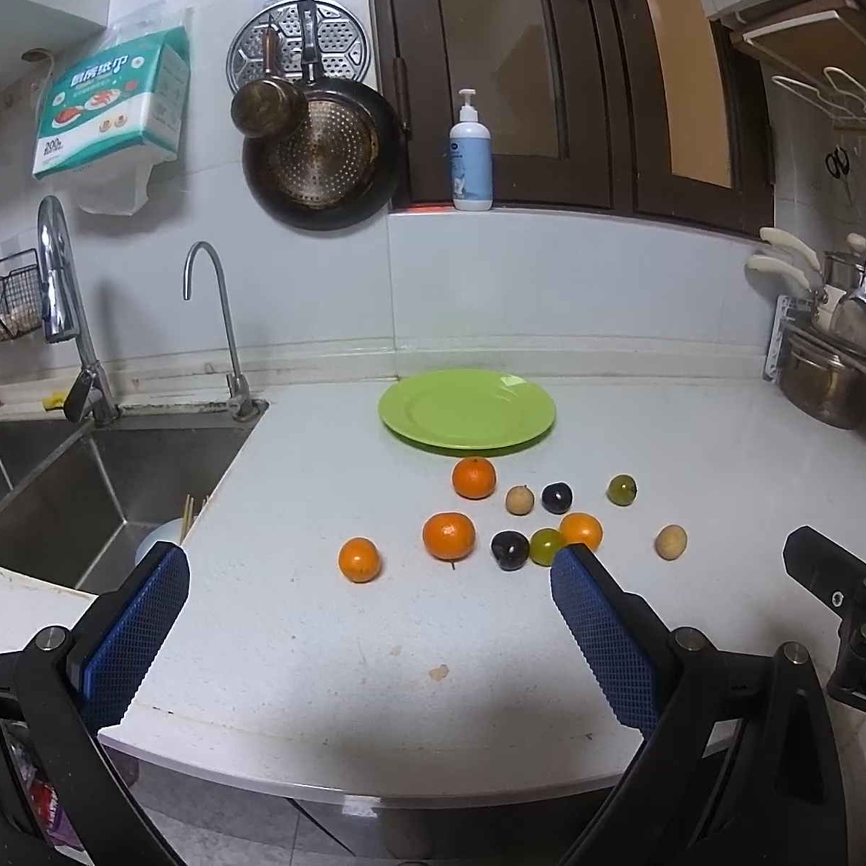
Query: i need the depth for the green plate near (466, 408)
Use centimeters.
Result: 54.7 centimeters.
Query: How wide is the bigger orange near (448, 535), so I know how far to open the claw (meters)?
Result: 0.040 meters.
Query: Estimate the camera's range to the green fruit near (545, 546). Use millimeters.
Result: 301 millimeters.
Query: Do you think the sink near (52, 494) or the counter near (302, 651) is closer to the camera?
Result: The counter.
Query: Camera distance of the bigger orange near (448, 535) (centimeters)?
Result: 30.9 centimeters.
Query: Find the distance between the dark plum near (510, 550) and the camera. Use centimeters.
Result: 30.1 centimeters.
